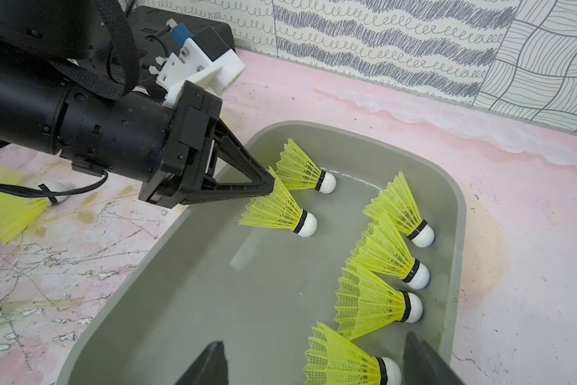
**Question:** to reach the held shuttlecock seen at (277, 211) do the jaws go right?
**Answer:** no

**Question:** I need the approach-axis distance from the fingertips to the held shuttlecock seen at (277, 211). Give it in centimeters. Tell me briefly.
**Answer:** 20.8 cm from the fingertips.

